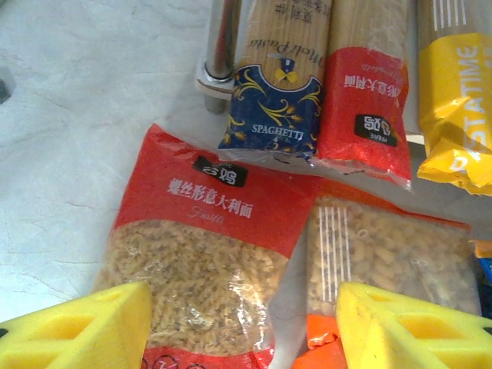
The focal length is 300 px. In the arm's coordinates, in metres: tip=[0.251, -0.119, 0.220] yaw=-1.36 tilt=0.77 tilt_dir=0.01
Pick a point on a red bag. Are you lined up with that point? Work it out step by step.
Red bag: at (201, 231)
Where the gripper would land, going straight down: (205, 285)
Error right in the picture ≈ -0.004 m
Error up in the picture ≈ 0.042 m
Picture right, in the arm's axes = (cos(yaw), sin(yaw)) = (cos(-1.36), sin(-1.36)) = (0.209, -0.978)
Picture up, in the arm's axes = (-sin(yaw), cos(yaw)) = (0.978, 0.209)
Move = error right × picture right + error up × picture up = -0.004 × (0.209, -0.978) + 0.042 × (0.978, 0.209) = (0.040, 0.013) m
Target = tip + move = (0.251, -0.119) + (0.040, 0.013) = (0.291, -0.106) m
Length of the move = √(0.040² + 0.013²) = 0.042 m
Lined up (within 0.02 m)? 0.042 ≥ 0.02, so no
